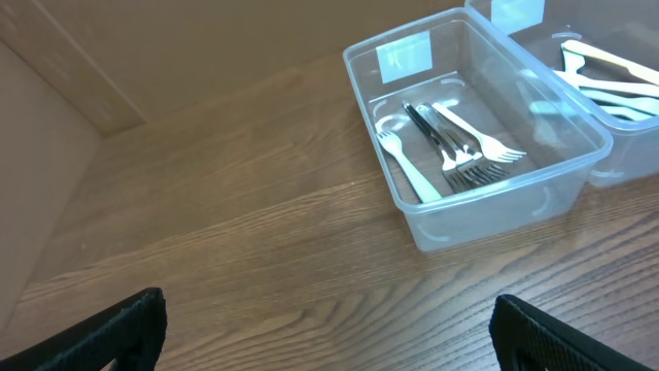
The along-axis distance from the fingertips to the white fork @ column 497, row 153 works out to 12 inches.
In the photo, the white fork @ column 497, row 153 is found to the right of the gripper.
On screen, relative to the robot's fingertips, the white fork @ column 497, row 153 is higher.
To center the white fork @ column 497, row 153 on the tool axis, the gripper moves 8 inches to the right and 3 inches down.
